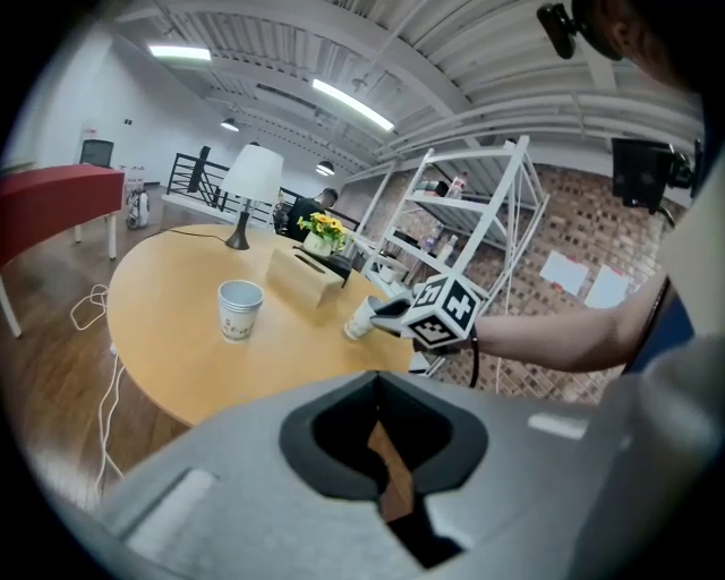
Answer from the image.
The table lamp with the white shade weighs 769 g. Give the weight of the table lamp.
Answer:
769 g
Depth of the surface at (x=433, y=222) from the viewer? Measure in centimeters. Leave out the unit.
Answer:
185.7
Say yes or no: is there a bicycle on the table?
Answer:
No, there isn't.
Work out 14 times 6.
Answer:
14 times 6 is 84.
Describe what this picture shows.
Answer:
A fisheye view over a gripper shows a round wooden table with paper cups, a lamp, a tissue box and yellow flowers, while a person's arm reaches in with a device bearing a black-and-white marker cube.
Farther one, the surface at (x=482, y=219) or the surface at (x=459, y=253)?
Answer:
surface at (x=459, y=253)
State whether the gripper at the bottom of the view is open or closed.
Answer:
The gripper's black fingers look closed or nearly closed, with their tips together.
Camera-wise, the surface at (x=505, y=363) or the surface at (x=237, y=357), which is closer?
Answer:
surface at (x=237, y=357)
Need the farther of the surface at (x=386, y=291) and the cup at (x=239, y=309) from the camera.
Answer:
surface at (x=386, y=291)
